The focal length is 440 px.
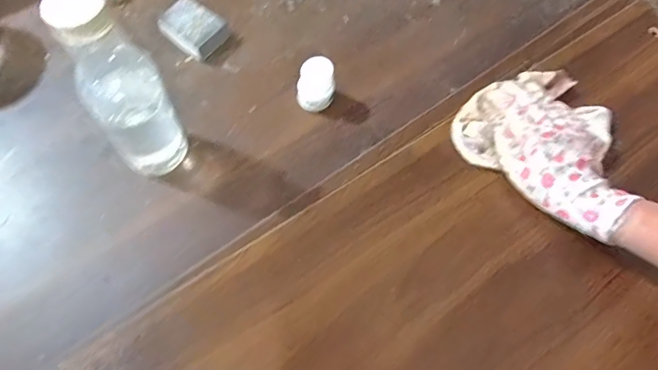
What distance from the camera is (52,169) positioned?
453mm

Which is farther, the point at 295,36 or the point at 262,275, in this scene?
the point at 295,36

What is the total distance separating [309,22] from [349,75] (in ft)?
0.315

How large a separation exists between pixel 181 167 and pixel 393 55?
294 millimetres

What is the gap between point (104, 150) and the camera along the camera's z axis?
0.464m

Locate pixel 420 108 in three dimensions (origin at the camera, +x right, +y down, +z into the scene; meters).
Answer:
(0.108, -0.092, 0.524)

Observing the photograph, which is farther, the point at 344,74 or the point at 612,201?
the point at 344,74

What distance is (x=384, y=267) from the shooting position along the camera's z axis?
1.348ft

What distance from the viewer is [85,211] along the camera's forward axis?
1.448ft

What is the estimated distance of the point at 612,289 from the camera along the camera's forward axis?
414mm

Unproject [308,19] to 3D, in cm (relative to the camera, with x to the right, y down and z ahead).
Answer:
(-2.7, -21.4, 56.1)

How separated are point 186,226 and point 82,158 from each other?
0.142m

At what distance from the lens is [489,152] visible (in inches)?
18.12

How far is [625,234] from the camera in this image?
1.269 ft

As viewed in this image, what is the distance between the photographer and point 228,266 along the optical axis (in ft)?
1.321

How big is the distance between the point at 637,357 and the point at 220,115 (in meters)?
0.471

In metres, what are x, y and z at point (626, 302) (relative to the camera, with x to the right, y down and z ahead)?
(0.273, 0.109, 0.410)

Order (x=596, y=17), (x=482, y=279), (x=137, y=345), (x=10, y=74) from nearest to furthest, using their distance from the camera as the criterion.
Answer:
(x=137, y=345) → (x=482, y=279) → (x=10, y=74) → (x=596, y=17)

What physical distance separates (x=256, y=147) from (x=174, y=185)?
0.097 meters

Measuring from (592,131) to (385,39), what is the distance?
0.263m

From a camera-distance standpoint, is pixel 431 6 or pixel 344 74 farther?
pixel 431 6

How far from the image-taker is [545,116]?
0.450 m

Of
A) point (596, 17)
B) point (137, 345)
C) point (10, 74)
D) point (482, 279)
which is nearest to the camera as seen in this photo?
point (137, 345)
